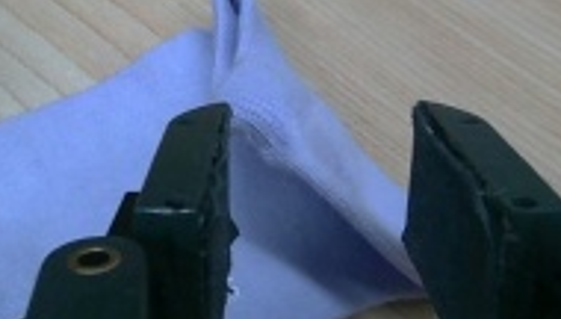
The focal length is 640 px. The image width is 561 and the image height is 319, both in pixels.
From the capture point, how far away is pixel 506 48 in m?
0.17

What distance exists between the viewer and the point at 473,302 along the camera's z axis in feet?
0.25

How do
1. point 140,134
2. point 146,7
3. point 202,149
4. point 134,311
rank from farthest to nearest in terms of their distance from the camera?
point 146,7
point 140,134
point 202,149
point 134,311

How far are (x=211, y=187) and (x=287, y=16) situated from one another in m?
0.11

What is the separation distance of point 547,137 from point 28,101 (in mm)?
130

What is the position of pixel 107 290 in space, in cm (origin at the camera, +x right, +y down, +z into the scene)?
(-1.7, 1.3, 6.3)

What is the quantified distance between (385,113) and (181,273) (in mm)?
100

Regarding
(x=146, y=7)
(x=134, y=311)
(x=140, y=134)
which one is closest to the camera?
(x=134, y=311)

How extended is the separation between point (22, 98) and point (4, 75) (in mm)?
10

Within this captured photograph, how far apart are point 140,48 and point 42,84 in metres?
0.03

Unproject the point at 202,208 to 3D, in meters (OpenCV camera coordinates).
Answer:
(-0.009, 0.005, 0.071)

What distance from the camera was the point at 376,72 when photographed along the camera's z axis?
6.55 inches

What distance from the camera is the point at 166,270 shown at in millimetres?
70

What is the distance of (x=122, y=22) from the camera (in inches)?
6.89

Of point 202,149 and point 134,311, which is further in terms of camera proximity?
point 202,149

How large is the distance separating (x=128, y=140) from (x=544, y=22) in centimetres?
11.6

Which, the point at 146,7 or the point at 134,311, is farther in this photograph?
the point at 146,7

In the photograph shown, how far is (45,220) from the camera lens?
14.2 cm

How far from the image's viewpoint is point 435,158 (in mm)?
86

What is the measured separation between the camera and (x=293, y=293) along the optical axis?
134 millimetres

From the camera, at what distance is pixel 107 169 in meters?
0.15

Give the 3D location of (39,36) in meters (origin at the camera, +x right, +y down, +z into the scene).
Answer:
(-0.066, -0.034, 0.172)

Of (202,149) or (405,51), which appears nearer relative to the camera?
(202,149)
